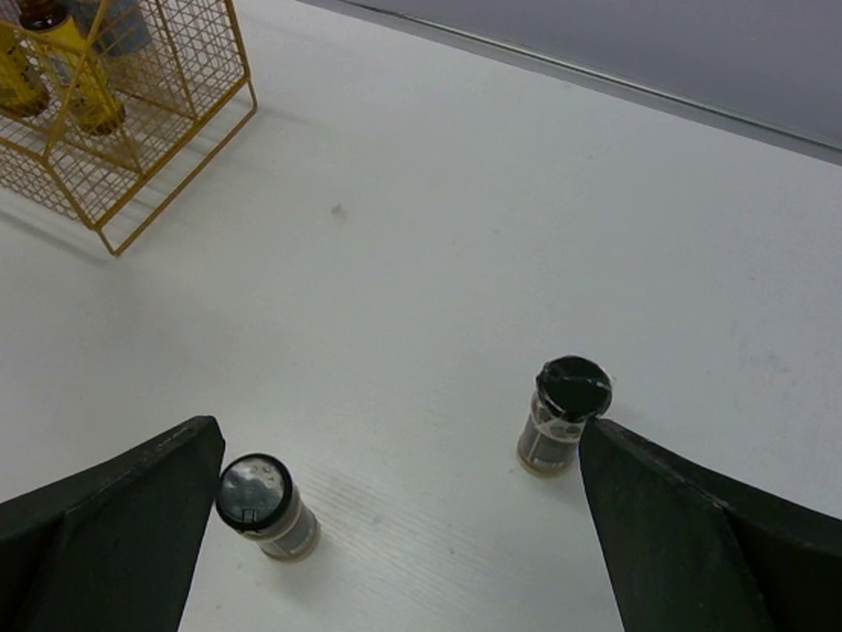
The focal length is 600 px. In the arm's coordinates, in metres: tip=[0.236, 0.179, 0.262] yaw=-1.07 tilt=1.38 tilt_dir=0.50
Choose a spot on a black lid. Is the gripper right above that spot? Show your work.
Black lid: at (573, 384)
Where the gripper would land: (414, 587)
Offset right in the image ≈ 0.090 m
Offset up in the image ≈ 0.089 m
Image right, in the arm's axes = (cos(yaw), sin(yaw)) = (cos(-1.07), sin(-1.07)) = (0.480, -0.877)
Image up, in the arm's axes = (-sin(yaw), cos(yaw)) = (0.877, 0.480)
Move = offset right × image right + offset up × image up = 0.090 × (0.480, -0.877) + 0.089 × (0.877, 0.480) = (0.121, -0.036) m
New position = tip + move = (0.236, 0.179) + (0.121, -0.036) = (0.357, 0.143) m
Distance to move = √(0.121² + (-0.036)²) = 0.126 m
Lined up (within 0.02 m)? 0.126 ≥ 0.02, so no
